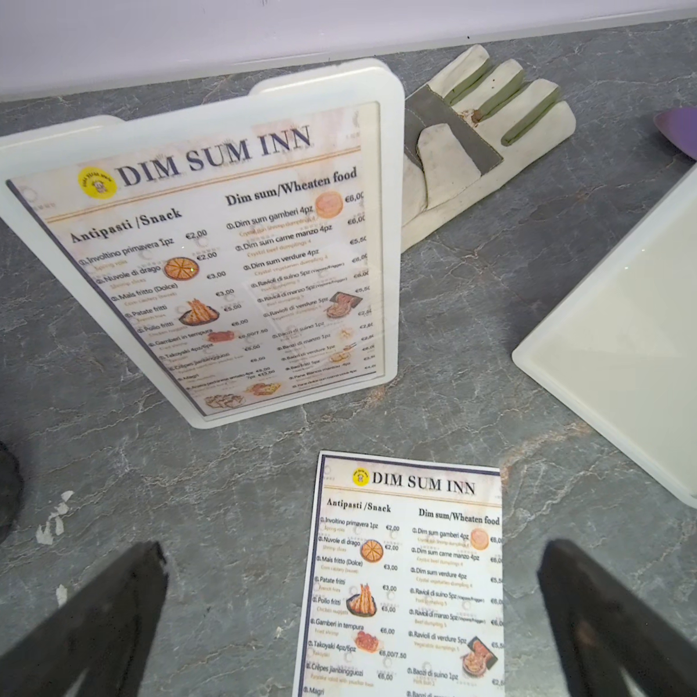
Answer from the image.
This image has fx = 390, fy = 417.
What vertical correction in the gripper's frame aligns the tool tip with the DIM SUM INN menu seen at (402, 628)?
0.202 m down
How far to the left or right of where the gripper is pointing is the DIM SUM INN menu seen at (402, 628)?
0.042 m right
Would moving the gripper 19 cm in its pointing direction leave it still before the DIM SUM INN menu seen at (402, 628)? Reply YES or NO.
NO
